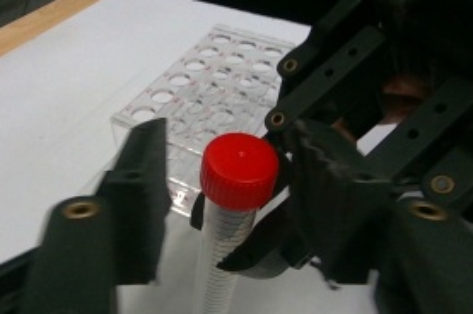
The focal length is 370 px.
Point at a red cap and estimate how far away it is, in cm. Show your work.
Pixel: (239, 162)
Endpoints: (231, 209), (246, 134)
Apparent span = sqrt((246 - 231)^2 + (209 - 134)^2) = 76 px
Physical span: about 2.2 cm
Depth = focal length * physical span / apparent span = 370 * 2.2 / 76 = 10.7 cm
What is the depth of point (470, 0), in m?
0.106
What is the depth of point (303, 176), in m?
0.088
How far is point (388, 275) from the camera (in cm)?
6.8
